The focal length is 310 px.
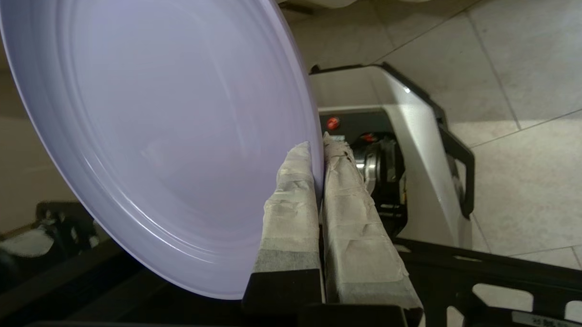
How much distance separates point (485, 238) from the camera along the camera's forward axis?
35.01 inches

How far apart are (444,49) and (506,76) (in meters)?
0.16

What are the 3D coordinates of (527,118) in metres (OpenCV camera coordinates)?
(0.593, -0.113, 0.752)

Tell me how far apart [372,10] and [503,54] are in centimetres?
35.4

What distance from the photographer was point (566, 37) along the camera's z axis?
67.2cm

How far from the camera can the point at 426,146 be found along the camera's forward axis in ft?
2.16

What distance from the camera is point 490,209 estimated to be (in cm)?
85.9

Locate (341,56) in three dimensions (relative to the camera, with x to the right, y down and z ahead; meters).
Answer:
(0.153, -0.327, 0.930)

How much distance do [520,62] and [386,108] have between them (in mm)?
369

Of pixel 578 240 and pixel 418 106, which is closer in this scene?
pixel 418 106

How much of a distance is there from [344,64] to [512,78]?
434mm

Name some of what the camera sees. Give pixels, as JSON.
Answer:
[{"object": "plate", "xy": [167, 136]}]

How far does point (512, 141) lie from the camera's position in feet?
2.57

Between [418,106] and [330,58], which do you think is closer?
[418,106]

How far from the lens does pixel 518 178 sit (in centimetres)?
80.1

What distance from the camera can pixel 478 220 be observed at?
0.88 meters

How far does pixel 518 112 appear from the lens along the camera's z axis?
29.77 inches
